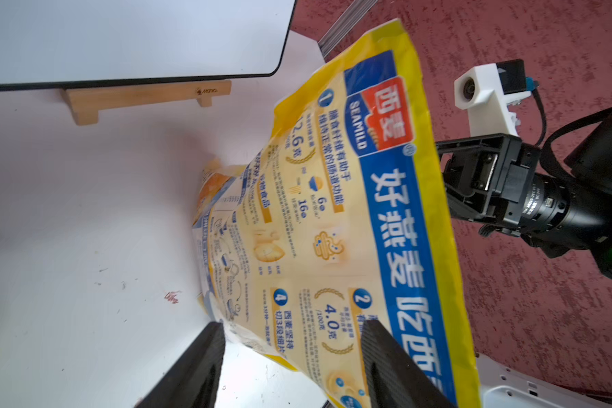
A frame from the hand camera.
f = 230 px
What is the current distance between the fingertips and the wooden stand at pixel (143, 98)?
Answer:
Roughly 29 cm
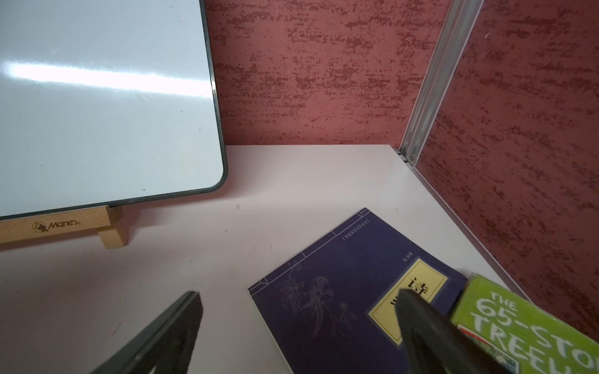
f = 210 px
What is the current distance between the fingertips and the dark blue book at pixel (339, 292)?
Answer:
Roughly 13 cm
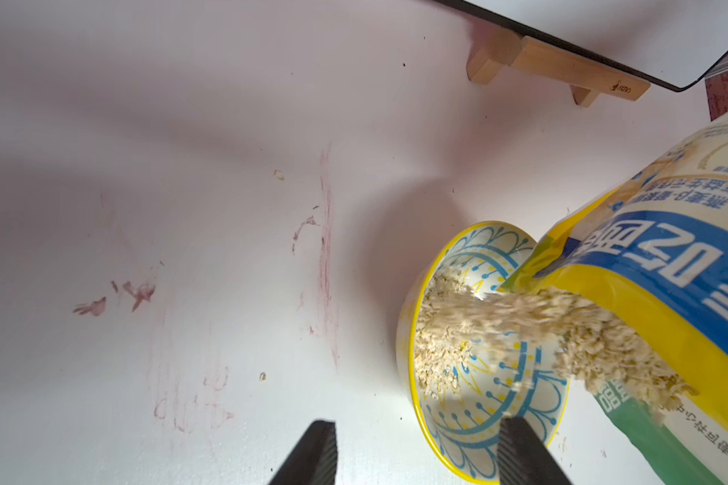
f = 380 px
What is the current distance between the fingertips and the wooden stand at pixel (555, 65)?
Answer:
Roughly 25 cm
